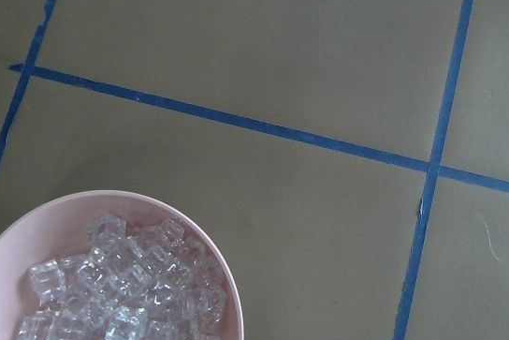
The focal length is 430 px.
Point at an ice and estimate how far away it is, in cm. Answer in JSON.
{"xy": [47, 275], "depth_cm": 35.0}
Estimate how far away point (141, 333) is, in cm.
34.5
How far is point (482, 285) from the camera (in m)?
0.391
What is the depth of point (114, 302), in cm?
34.8
